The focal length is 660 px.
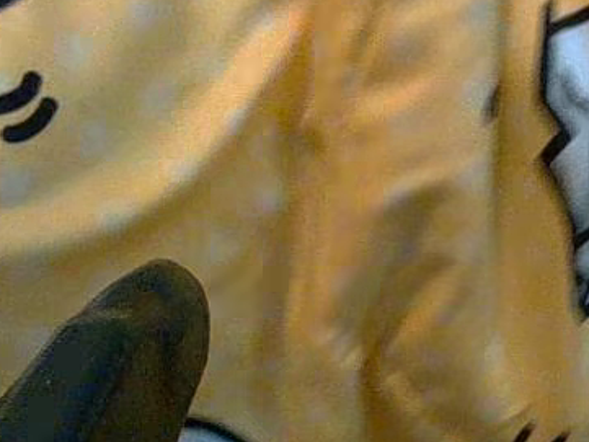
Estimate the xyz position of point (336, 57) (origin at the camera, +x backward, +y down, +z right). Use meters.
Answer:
(-0.239, -0.058, 0.016)

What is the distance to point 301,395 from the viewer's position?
0.26 meters

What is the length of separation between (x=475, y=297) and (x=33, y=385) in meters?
0.19

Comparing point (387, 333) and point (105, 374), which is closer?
point (105, 374)

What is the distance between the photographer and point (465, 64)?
230 millimetres

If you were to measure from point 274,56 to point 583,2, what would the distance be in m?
0.11

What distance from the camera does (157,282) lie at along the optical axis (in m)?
0.09

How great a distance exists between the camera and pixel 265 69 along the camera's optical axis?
0.24m

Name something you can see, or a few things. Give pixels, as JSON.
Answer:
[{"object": "hanging cloth", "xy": [369, 173]}]

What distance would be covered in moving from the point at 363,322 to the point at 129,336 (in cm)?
17.9

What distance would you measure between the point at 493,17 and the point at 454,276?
9.2 cm

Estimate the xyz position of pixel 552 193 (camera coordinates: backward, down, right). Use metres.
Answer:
(-0.235, -0.010, 0.094)

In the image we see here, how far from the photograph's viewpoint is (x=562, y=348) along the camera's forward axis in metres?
0.24

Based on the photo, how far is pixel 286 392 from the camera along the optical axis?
26.4 centimetres

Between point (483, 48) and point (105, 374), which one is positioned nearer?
point (105, 374)

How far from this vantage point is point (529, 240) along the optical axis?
23.9 centimetres

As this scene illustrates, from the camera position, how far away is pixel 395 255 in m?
0.24
